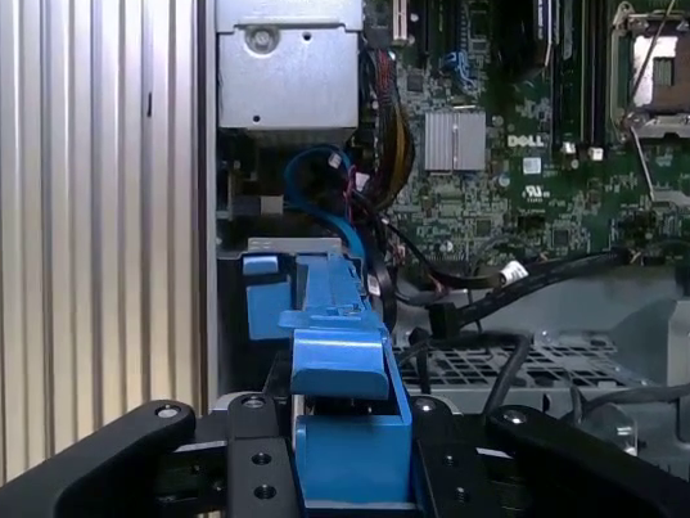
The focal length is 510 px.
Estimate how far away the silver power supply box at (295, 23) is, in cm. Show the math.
True size: about 6.5 cm
Endpoints: (216, 23), (361, 23)
Size in the image = 361 - 216 = 145 px
Depth = focal length * true size / size in the image = 510 * 6.5 / 145 = 22.9 cm
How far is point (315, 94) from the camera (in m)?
0.227
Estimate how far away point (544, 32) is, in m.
0.296
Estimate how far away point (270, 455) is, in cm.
9.3
